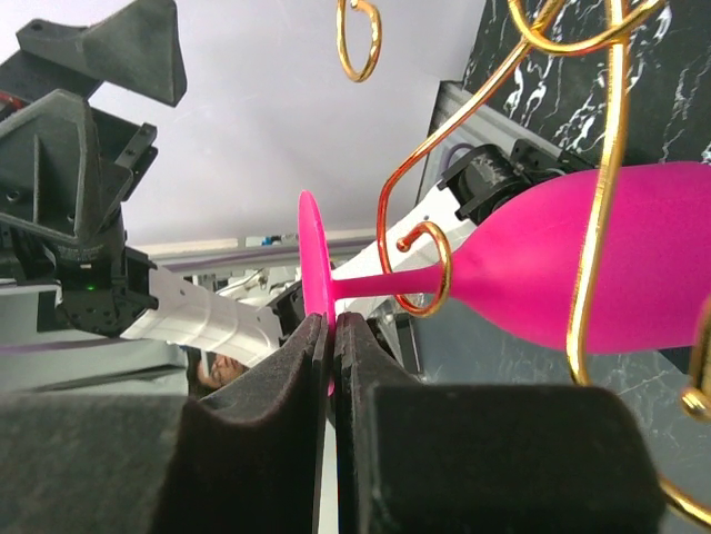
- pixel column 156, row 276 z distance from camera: 16 in.
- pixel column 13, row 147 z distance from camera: 8 in.
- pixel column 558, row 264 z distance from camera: 6 in.
